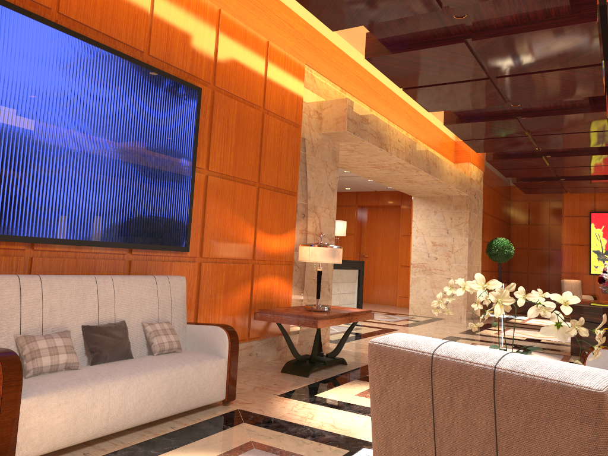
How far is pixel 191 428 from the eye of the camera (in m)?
3.39

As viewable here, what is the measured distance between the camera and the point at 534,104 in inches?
281

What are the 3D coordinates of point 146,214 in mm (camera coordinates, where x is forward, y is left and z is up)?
(4130, 1238, -60)

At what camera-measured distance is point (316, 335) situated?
508 cm

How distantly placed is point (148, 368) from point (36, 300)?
0.79 metres

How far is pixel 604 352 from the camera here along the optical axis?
12.7ft

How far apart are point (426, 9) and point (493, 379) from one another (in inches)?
158

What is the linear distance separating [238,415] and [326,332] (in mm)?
3225

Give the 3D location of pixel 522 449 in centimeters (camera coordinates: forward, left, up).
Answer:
(97, -40, -45)

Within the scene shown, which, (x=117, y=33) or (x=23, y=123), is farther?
(x=117, y=33)

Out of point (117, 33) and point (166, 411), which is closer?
point (166, 411)

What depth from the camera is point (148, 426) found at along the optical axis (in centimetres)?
339

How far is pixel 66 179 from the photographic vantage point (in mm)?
3541

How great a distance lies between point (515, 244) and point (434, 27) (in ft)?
46.7

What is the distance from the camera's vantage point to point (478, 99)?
674 cm

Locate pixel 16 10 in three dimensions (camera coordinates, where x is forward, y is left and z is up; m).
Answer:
(3.25, 1.77, 1.21)

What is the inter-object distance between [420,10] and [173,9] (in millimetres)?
2094

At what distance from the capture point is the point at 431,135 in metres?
10.6

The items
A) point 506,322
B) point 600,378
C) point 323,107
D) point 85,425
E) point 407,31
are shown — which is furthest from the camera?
point 506,322

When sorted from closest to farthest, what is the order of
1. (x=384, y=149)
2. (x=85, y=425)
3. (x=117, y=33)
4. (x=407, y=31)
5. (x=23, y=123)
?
(x=85, y=425), (x=23, y=123), (x=117, y=33), (x=407, y=31), (x=384, y=149)

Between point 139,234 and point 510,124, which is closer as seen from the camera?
point 139,234

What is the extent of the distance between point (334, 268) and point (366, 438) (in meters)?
6.87

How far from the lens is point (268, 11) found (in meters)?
5.70
